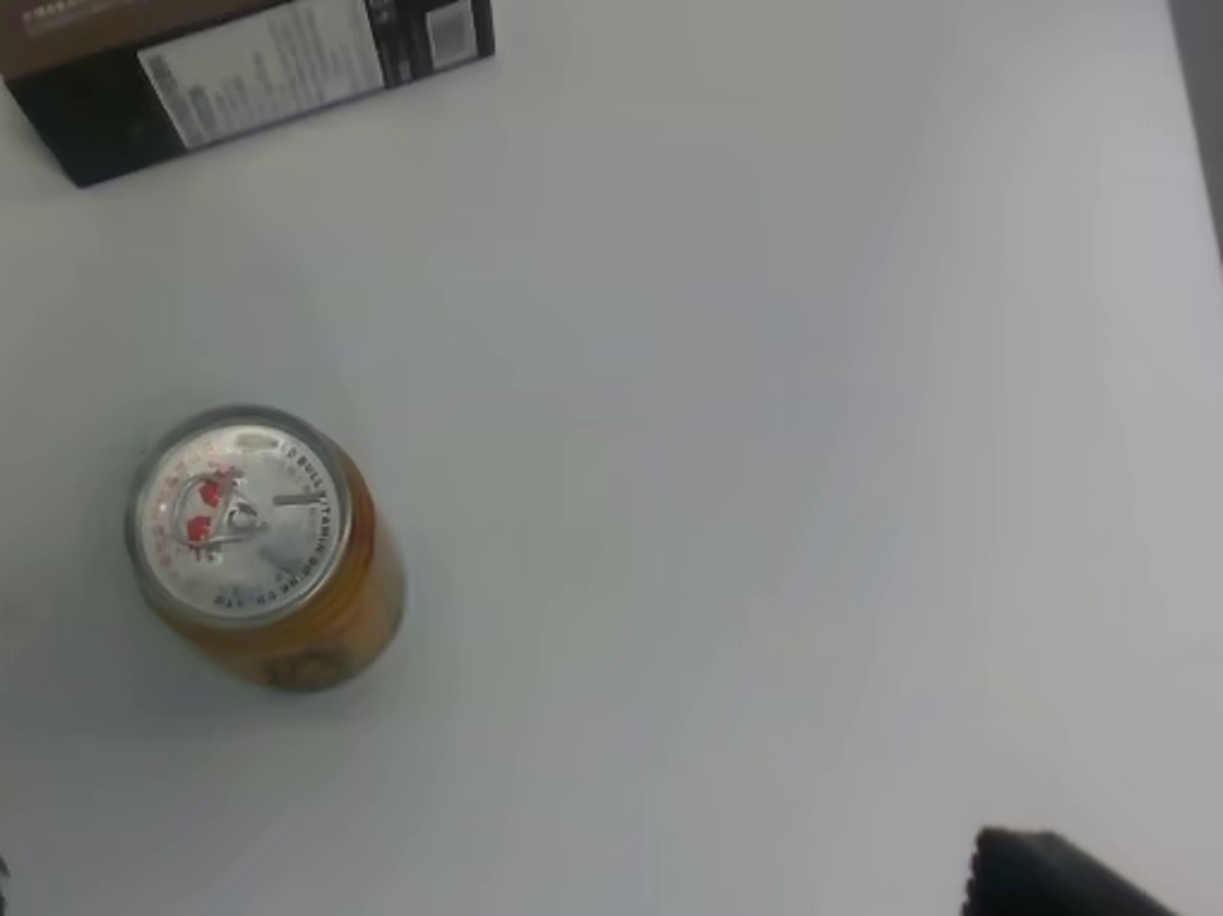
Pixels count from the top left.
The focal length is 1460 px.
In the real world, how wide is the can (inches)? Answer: About 2.4 inches
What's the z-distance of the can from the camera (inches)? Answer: About 14.6 inches
